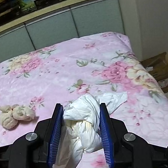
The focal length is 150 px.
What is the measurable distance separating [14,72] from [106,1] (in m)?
0.89

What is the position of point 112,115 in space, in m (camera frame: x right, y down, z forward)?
(0.049, 0.056, 0.259)

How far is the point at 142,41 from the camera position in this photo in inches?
38.75

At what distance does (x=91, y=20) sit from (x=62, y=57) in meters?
0.75

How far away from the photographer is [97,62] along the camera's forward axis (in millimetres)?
408

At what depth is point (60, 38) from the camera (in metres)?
1.14

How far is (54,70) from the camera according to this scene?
1.420 ft

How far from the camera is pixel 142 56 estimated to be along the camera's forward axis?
1059 mm

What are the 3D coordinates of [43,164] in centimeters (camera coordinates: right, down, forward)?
(-1.9, 3.9, 6.5)

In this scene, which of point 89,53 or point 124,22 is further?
point 124,22

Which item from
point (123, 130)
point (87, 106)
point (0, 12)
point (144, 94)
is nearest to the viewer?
point (123, 130)

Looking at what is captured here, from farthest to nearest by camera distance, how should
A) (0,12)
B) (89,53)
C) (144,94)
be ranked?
(0,12) > (89,53) > (144,94)

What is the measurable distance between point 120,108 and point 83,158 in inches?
4.26

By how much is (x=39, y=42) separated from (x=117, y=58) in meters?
0.89

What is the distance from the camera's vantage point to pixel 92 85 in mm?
329

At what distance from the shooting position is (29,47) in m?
1.13

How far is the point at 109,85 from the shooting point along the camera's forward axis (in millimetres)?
315

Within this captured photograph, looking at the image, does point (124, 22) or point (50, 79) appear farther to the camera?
point (124, 22)

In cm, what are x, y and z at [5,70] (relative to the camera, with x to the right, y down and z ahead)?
(-28.9, -4.4, 51.2)

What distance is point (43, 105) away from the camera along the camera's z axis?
13.05 inches

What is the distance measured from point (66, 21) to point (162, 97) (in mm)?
987

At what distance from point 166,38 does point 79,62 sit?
899 mm

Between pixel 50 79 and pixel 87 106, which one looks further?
pixel 50 79
